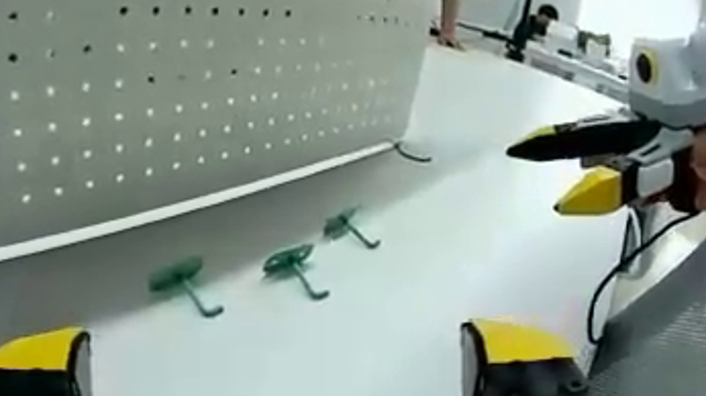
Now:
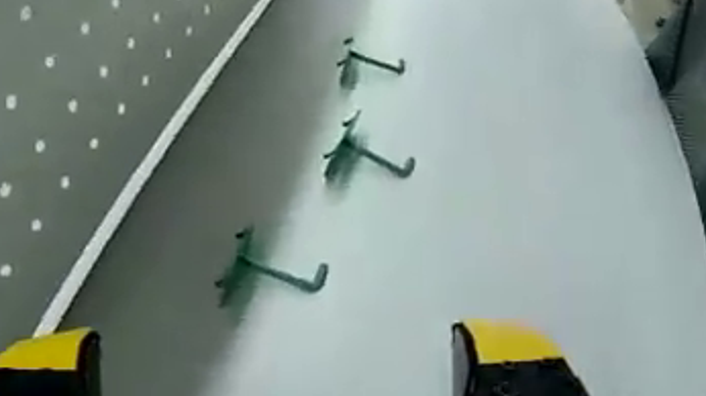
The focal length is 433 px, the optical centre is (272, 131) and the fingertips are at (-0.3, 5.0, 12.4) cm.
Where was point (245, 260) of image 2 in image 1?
[182, 278]
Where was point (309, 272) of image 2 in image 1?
[209, 305]
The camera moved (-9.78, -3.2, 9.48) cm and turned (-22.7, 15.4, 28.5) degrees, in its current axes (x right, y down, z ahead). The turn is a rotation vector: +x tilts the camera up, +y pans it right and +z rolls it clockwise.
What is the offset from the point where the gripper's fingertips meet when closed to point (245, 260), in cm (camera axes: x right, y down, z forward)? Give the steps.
In image 1: (182, 278)
Lens distortion: small
With the camera's turn undone = (182, 278) rotated by (22.7, -15.4, -28.5) degrees = (108, 165)
Shift in x = 108 − 245 = -137 px
Pixels from centre = 108 − 272 = -164 px
Depth = (focal length × move right − pixels from centre × move ahead) ÷ shift = (433 × (-9.78) − (-164) × 9.48) ÷ (-137) = (-4234.74 − (-1554.72)) ÷ (-137) = -2680.02 ÷ (-137) = 19.6 cm
Right of the camera ≈ -1.3 cm
Down from the camera ≈ 6.0 cm
Offset = (right, down, depth) − fingertips = (-1.3, 6.0, 19.6) − (-0.3, 5.0, 12.4) = (-1.0, 1.0, 7.2) cm
Would the fingertips close on that exact spot? no
